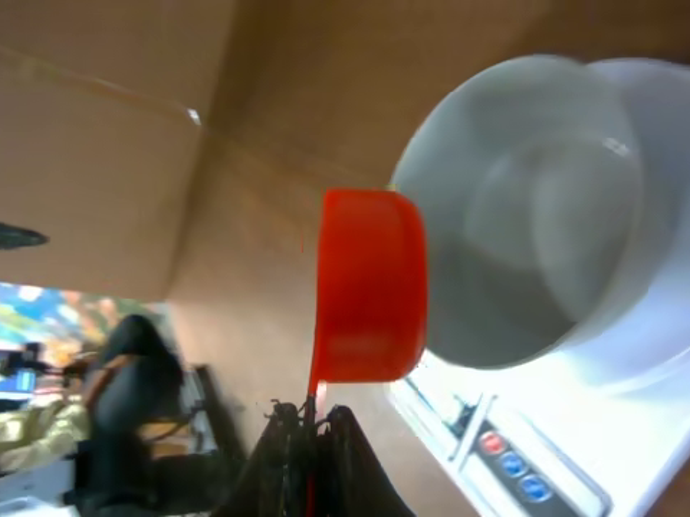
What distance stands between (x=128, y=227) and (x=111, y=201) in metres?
0.061

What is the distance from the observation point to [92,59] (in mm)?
784

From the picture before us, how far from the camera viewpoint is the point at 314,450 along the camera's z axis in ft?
0.255

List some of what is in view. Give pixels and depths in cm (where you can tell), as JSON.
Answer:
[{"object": "bowl", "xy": [542, 201], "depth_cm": 21.2}, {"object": "scoop", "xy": [368, 287]}]

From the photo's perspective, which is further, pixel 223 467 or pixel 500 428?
pixel 223 467

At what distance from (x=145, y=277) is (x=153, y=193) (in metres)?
0.184

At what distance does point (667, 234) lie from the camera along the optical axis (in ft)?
0.546

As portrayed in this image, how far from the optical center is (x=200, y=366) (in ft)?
2.255

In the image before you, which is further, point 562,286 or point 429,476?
point 429,476

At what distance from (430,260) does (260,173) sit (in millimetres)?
434

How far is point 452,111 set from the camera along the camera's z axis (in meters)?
0.211

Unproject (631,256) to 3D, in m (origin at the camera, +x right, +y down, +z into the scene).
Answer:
(0.085, -0.001, 0.141)

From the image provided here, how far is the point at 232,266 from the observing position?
65.7 centimetres

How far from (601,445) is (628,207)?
9.7 centimetres

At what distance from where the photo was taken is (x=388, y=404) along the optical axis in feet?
1.117

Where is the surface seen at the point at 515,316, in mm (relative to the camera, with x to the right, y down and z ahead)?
(74, 25, 207)

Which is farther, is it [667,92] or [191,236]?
[191,236]

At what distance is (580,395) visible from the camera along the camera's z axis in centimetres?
20.3
